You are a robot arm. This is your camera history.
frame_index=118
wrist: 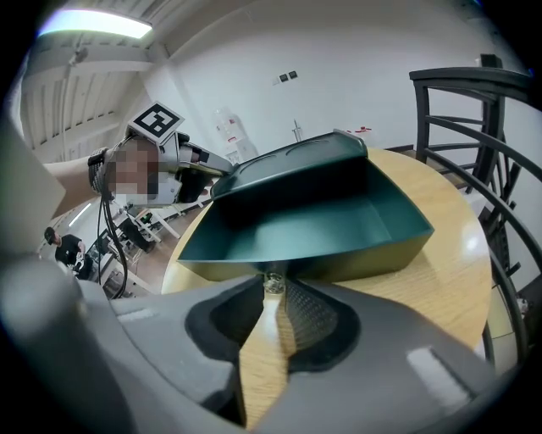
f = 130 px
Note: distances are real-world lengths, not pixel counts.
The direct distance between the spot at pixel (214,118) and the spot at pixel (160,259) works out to 2.24 m.
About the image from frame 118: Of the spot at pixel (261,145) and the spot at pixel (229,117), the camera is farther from the spot at pixel (261,145).
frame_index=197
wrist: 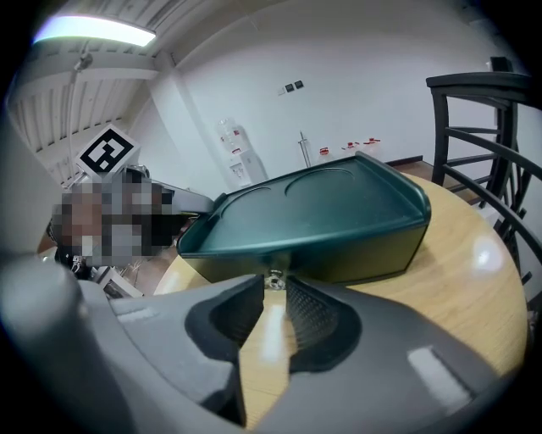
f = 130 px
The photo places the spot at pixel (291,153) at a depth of 1.58 m.
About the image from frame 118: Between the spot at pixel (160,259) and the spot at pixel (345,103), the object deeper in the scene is the spot at pixel (160,259).
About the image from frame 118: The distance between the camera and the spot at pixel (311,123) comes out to 1.41 m.
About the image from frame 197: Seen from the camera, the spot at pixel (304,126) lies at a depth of 1.36 m.
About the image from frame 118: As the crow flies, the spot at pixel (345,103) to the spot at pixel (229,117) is 1.43 m.
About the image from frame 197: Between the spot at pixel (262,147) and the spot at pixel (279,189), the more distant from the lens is the spot at pixel (262,147).
